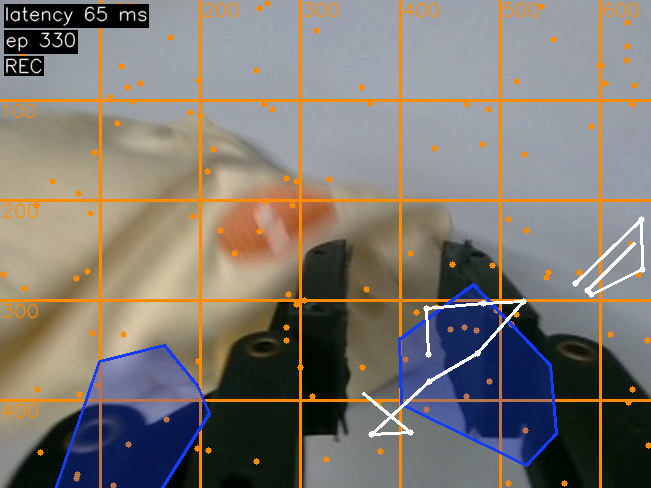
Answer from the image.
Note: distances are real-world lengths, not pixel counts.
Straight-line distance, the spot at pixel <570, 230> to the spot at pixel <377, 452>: 5 inches.
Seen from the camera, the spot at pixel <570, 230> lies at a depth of 7 inches.
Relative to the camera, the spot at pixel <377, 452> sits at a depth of 6 inches.
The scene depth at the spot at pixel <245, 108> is 11 inches.
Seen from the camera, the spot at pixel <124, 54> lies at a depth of 14 inches.
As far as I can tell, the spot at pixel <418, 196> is 8 inches from the camera.
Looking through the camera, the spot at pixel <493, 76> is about 9 inches away.
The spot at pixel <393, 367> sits 6 inches from the camera.
